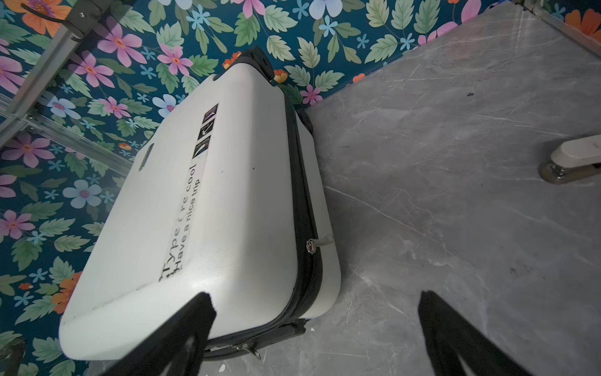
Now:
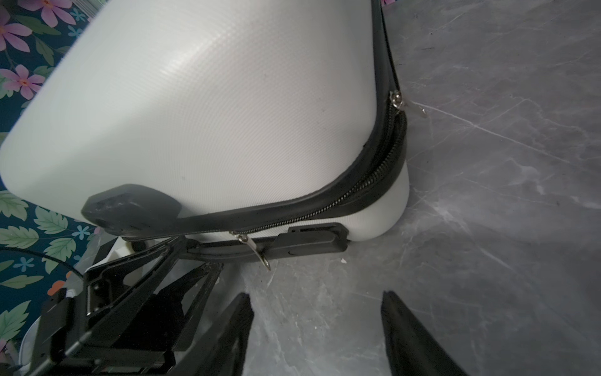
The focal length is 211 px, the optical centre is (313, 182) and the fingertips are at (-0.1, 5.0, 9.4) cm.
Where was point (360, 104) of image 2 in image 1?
[287, 272]
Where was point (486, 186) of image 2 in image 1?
[387, 257]
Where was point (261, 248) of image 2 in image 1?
[252, 345]
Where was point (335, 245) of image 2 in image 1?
[296, 333]
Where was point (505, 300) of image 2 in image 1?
[403, 336]
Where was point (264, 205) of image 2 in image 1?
[246, 330]
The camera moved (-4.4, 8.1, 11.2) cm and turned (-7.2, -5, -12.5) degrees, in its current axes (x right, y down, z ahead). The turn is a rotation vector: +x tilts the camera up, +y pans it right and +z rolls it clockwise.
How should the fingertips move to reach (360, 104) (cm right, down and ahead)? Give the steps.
In image 1: (287, 272)
Lens distortion: small, but non-square pixels can throw off triangulation
Depth ≈ 9.7 cm
Right of the camera ≈ 2.1 cm
Down from the camera ≈ -3.3 cm
From the fingertips = (right, down, depth) - fingertips = (2.1, -3.3, 9.7) - (-0.1, 5.0, 9.4) = (2.2, -8.3, 0.3) cm
Between the fingers? no
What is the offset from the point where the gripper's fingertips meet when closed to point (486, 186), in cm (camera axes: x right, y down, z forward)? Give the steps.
In image 1: (387, 257)
Lens distortion: small
Without the rotation = (387, 257) rotated by (7.2, 5, 12.5) degrees = (389, 246)
Parallax in x = 389 - 486 = -97 px
Pixels from centre = 389 - 313 = 76 px
Depth = (focal length · move right - pixels from centre · move ahead) / parallax = (211 · (-4.4) - 76 · 11.2) / (-97) = (-928.4 - 851.2) / (-97) = -1779.6 / (-97) = 18.3 cm
Right of the camera = (x - centre x) · depth / focal length = (486 - 313) · 18.3 / 211 = 15.0 cm
Down from the camera = (y - centre y) · depth / focal length = (186 - 182) · 18.3 / 211 = 0.3 cm
From the fingertips = (right, down, depth) - fingertips = (15.0, 0.3, 18.3) - (-0.1, 5.0, 9.4) = (15.1, -4.7, 8.9) cm
Between the fingers? no
